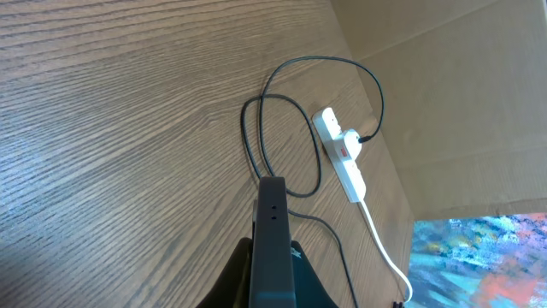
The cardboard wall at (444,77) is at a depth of 29.4 in.
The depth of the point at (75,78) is 9.1 in.
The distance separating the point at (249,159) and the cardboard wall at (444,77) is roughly 25.8 in.
